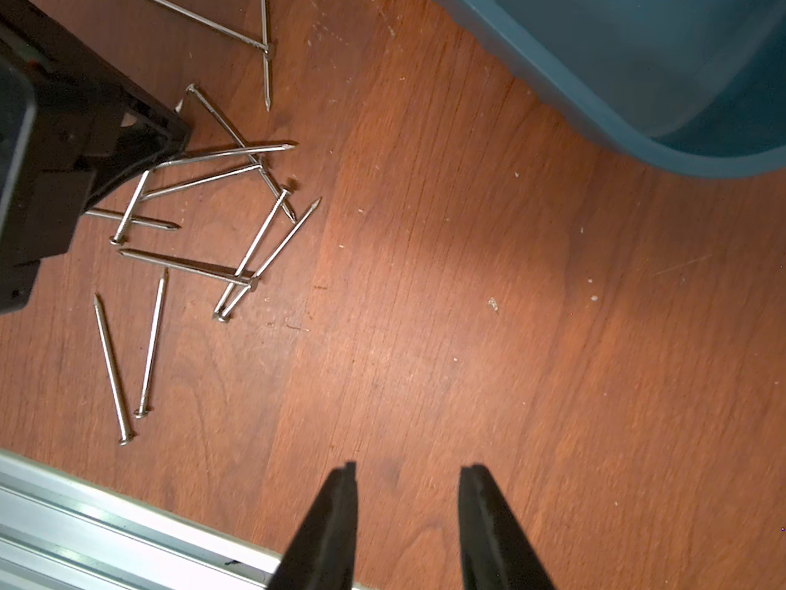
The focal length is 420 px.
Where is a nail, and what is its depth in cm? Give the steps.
Position in the image: (102, 320)
Opposite edges: (100, 296), (127, 442)
Span in pixels = sqrt((127 - 100)^2 + (442 - 296)^2) = 148 px
Physical span ≈ 7.1 cm
Depth = focal length * physical span / span in pixels = 420 * 7.1 / 148 = 20.1 cm
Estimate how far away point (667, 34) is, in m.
0.175
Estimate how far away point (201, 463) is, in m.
0.221
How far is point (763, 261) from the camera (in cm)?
18.8
